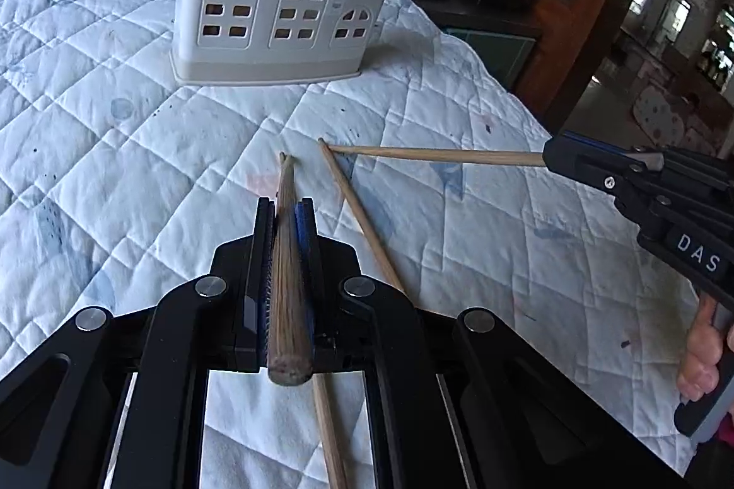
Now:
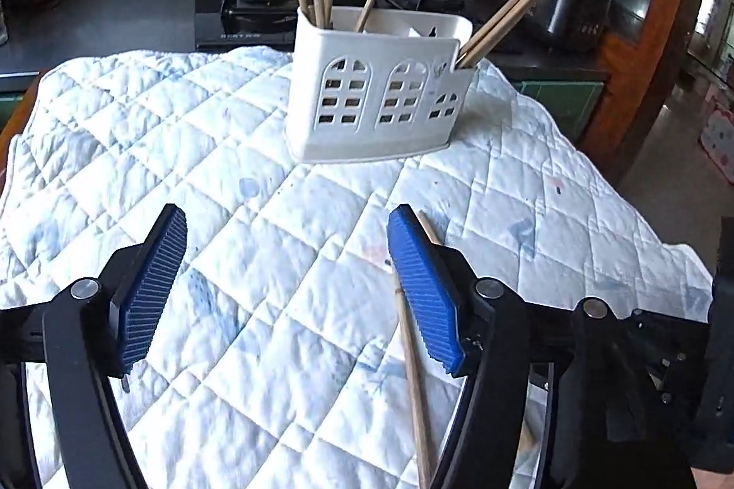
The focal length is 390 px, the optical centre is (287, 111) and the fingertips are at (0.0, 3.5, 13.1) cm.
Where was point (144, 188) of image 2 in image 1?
[10, 112]
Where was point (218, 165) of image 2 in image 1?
[91, 86]
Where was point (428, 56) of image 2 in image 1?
out of view
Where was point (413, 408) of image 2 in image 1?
[313, 384]
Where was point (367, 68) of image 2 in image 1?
out of view
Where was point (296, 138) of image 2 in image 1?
[180, 56]
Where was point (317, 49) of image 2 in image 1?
out of view
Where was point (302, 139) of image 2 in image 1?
[186, 55]
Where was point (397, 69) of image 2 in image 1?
out of view
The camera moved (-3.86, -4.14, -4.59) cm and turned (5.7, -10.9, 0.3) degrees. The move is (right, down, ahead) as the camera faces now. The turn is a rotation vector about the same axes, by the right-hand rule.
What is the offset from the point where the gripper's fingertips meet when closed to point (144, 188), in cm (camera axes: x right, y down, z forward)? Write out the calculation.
Match in image 1: (10, 112)
Lens distortion: too large to triangulate
Depth: about 33.5 cm
Right of the camera: about -13.1 cm
Down from the camera: about 7.0 cm
From the fingertips = (right, down, depth) - fingertips = (-13.1, 7.0, 33.5) - (0.0, 3.5, 13.1) = (-13.1, 3.5, 20.4) cm
Between the fingers? no
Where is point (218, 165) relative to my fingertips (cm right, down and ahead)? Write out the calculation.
Match in image 1: (91, 86)
Lens distortion: too large to triangulate
Depth: about 37.3 cm
Right of the camera = (x - centre x) * depth / focal length = (218 - 287) * 37.3 / 390 = -6.6 cm
Down from the camera = (y - centre y) * depth / focal length = (165 - 111) * 37.3 / 390 = 5.2 cm
From the fingertips = (right, down, depth) - fingertips = (-6.6, 5.2, 37.3) - (0.0, 3.5, 13.1) = (-6.6, 1.7, 24.2) cm
Between the fingers? no
